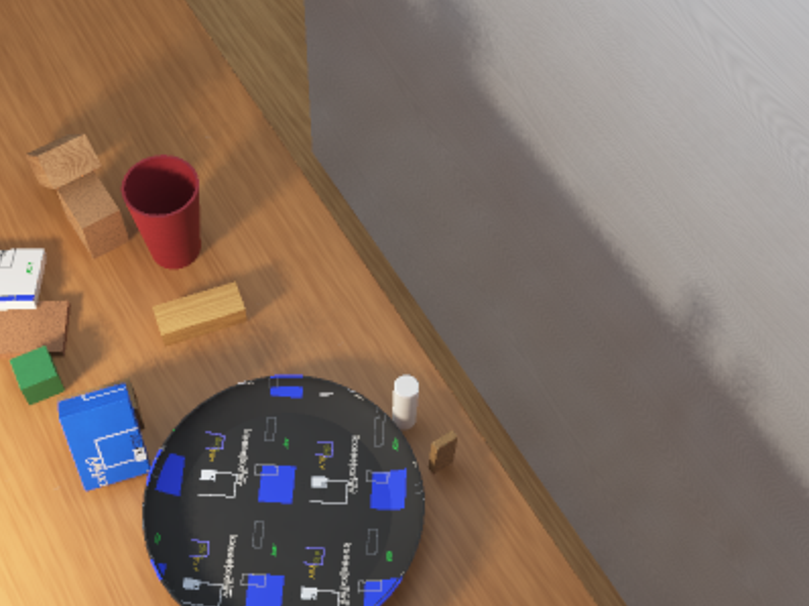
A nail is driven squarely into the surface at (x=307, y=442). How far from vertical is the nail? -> About 0°
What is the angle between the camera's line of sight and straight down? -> About 30°
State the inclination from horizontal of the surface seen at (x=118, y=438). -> About 60°
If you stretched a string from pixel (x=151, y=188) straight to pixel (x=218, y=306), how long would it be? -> About 13.9 centimeters
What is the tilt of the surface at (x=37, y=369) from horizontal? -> About 1°
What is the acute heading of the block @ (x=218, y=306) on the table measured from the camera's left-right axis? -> About 21°
